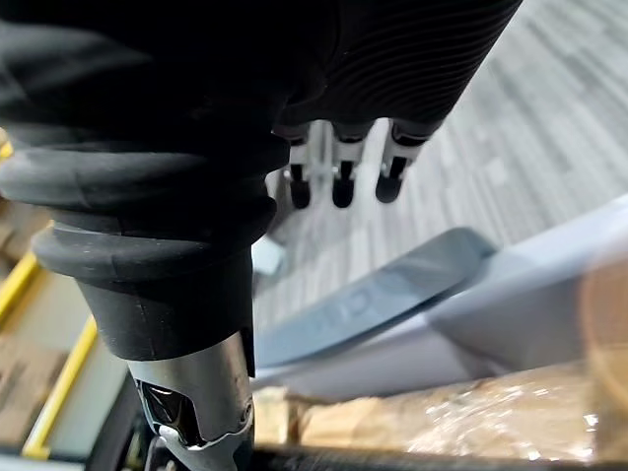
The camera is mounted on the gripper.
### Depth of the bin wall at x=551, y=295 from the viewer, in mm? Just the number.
73

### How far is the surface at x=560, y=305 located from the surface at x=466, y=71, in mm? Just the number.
68

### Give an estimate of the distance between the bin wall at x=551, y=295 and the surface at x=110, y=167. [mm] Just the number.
97

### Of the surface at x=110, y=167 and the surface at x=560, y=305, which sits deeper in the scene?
surface at x=560, y=305

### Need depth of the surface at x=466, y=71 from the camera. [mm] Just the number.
88

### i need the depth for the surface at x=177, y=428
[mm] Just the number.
75

